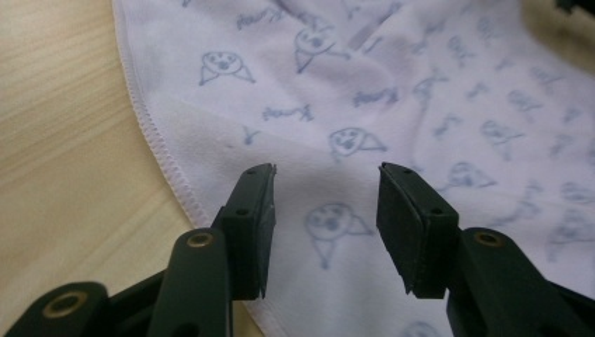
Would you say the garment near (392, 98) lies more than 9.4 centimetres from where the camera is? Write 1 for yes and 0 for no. 1
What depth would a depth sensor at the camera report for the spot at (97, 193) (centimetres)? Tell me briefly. 11.8 centimetres or so.
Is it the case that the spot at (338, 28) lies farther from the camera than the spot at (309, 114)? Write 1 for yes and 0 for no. 1
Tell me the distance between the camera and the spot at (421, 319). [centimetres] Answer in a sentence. It's about 10.6 centimetres away.
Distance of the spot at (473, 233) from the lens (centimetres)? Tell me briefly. About 6.9 centimetres from the camera.
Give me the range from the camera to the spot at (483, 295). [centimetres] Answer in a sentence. The depth is 5.6 centimetres.
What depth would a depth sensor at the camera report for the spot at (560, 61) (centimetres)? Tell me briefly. 27.7 centimetres from the camera.
